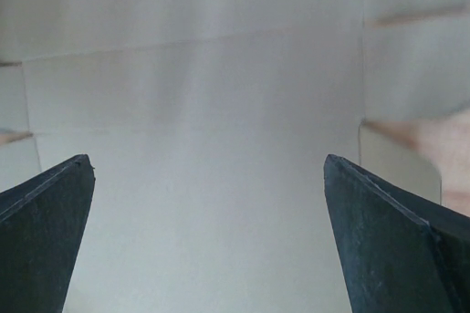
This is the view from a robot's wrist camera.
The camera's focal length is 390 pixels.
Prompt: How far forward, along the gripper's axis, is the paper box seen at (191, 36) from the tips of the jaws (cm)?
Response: 13.0

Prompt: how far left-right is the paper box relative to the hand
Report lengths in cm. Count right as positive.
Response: -0.6

